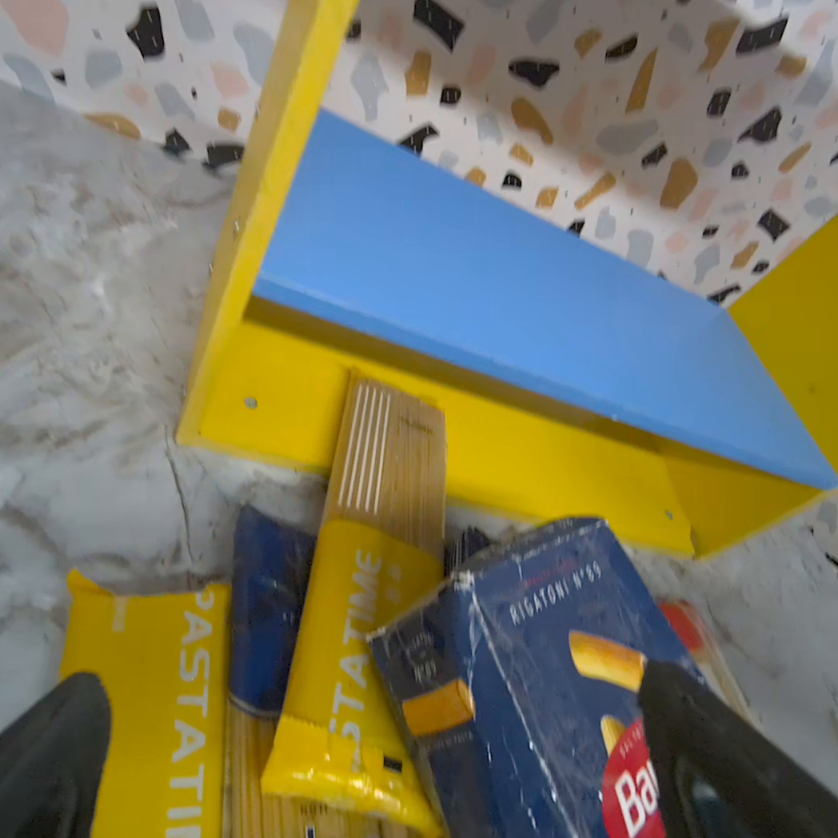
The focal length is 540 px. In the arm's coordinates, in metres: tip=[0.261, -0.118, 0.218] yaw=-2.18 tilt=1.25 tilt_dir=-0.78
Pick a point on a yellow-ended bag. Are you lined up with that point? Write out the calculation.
Yellow-ended bag: at (149, 642)
Where the gripper would land, going straight down: (161, 836)
Offset right in the image ≈ -0.023 m
Offset up in the image ≈ 0.067 m
Image right, in the arm's axes = (cos(yaw), sin(yaw)) = (cos(-2.18), sin(-2.18)) = (-0.572, -0.820)
Image up, in the arm's axes = (-sin(yaw), cos(yaw)) = (0.820, -0.572)
Move = offset right × image right + offset up × image up = -0.023 × (-0.572, -0.820) + 0.067 × (0.820, -0.572) = (0.068, -0.019) m
New position = tip + move = (0.261, -0.118) + (0.068, -0.019) = (0.329, -0.137) m
Distance to move = √(0.068² + (-0.019)²) = 0.071 m
Lined up (within 0.02 m)? 0.071 ≥ 0.02, so no
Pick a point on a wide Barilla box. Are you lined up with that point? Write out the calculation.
Wide Barilla box: at (511, 665)
Where the gripper would land, going straight down: (161, 836)
Offset right in the image ≈ 0.105 m
Offset up in the image ≈ 0.045 m
Image right, in the arm's axes = (cos(yaw), sin(yaw)) = (cos(-2.18), sin(-2.18)) = (-0.572, -0.820)
Image up, in the arm's axes = (-sin(yaw), cos(yaw)) = (0.820, -0.572)
Move = offset right × image right + offset up × image up = 0.105 × (-0.572, -0.820) + 0.045 × (0.820, -0.572) = (-0.023, -0.112) m
New position = tip + move = (0.261, -0.118) + (-0.023, -0.112) = (0.238, -0.230) m
Distance to move = √((-0.023)² + (-0.112)²) = 0.114 m
Lined up (within 0.02 m)? 0.114 ≥ 0.02, so no
